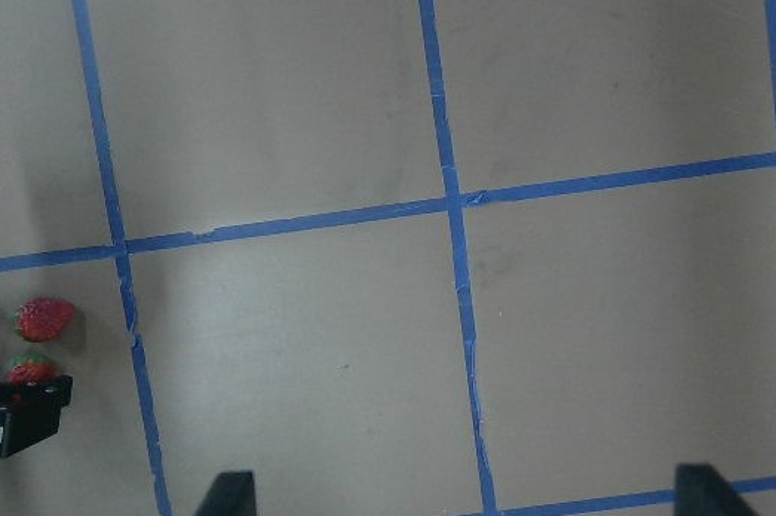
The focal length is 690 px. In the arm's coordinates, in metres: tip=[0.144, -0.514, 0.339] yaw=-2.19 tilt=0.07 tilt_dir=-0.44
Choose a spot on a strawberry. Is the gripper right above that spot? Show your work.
Strawberry: pixel (42, 319)
Where the gripper would land: (436, 300)
Gap right in the picture ≈ -0.275 m
Gap up in the picture ≈ -0.006 m
Picture right, in the arm's axes = (cos(yaw), sin(yaw)) = (cos(-2.19), sin(-2.19)) = (-0.580, -0.814)
Picture up, in the arm's axes = (-sin(yaw), cos(yaw)) = (0.814, -0.580)
Move = gap right * picture right + gap up * picture up = -0.275 * (-0.580, -0.814) + (-0.006) * (0.814, -0.580) = (0.155, 0.227) m
Target = tip + move = (0.144, -0.514) + (0.155, 0.227) = (0.299, -0.287) m
Distance to move = sqrt(0.155^2 + 0.227^2) = 0.275 m
Lined up (within 0.02 m)? 0.275 >= 0.02, so no
